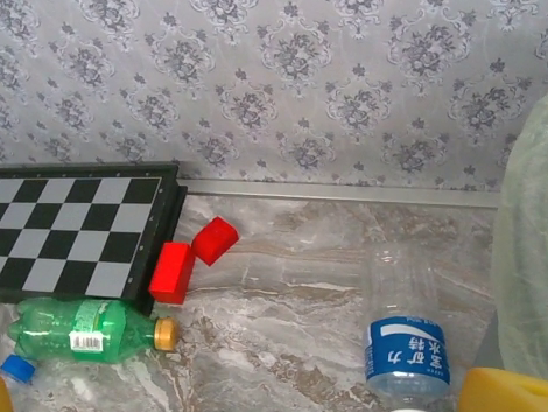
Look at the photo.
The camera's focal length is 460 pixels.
After turning the printed photo 180 degrees, which side of the green plastic bottle located at x=105, y=332 is the blue-labelled bottle located at x=406, y=341 on, right or left? left
Nudging the green plastic bottle located at x=105, y=332 sideways with fingers on its right side in the camera's view: away from the gripper or toward the gripper? away from the gripper
Would shoving the blue-labelled bottle located at x=406, y=341 rightward bring it closer to the middle of the picture? no
